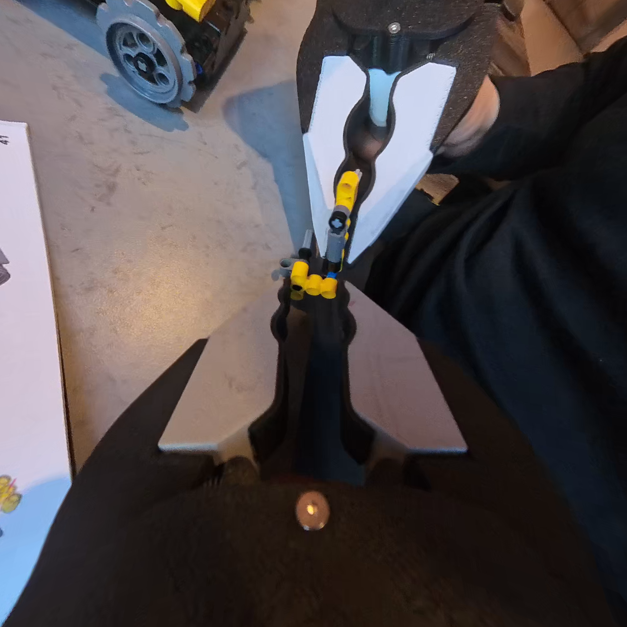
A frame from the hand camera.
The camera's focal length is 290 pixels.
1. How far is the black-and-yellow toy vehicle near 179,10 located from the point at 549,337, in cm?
27.5 centimeters
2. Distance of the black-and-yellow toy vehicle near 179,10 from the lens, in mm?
135 millimeters
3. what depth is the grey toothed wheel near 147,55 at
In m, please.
0.124 meters
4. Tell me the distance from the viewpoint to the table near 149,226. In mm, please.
130 millimeters
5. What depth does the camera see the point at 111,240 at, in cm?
12.1 centimeters
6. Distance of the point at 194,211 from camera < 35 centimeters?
yep
